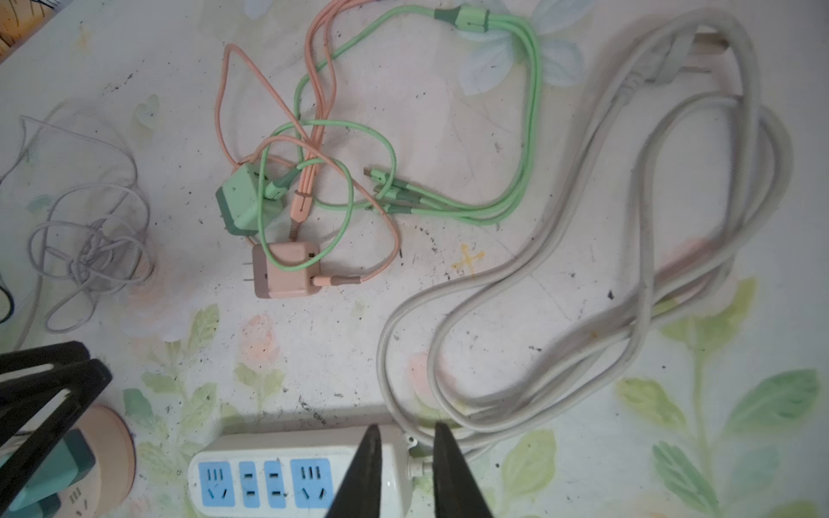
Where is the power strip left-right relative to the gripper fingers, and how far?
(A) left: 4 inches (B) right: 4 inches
A
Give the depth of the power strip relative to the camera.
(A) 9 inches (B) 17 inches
A
